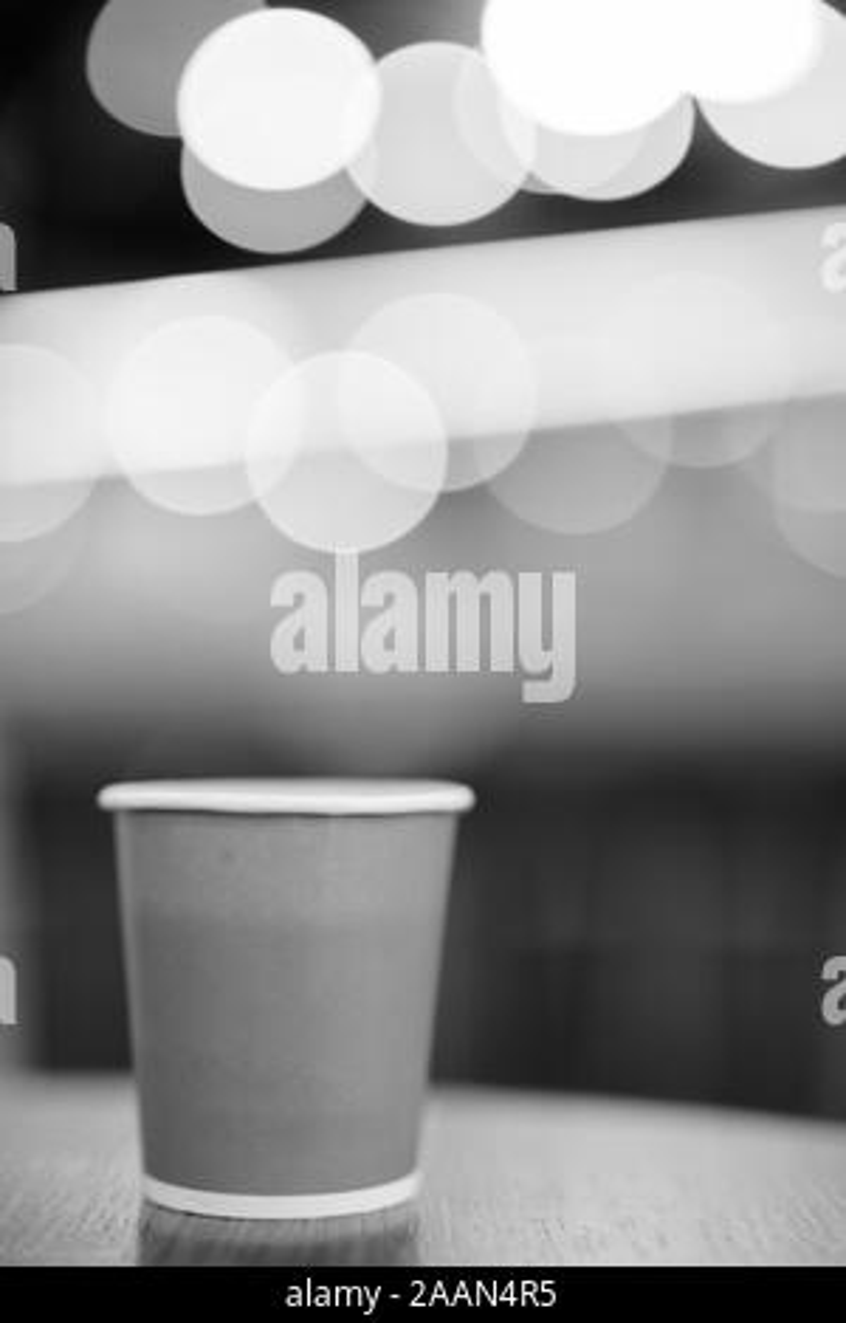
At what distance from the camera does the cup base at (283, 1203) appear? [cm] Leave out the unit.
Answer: 49.3
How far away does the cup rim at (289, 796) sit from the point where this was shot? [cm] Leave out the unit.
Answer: 49.3
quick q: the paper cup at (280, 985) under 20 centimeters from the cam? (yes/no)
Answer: no
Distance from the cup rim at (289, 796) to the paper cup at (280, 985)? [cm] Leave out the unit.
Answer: 4.0
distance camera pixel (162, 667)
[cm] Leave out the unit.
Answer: 73.2
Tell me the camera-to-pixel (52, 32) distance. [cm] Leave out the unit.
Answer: 68.1
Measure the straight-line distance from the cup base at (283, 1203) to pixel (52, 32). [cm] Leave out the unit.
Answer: 36.0
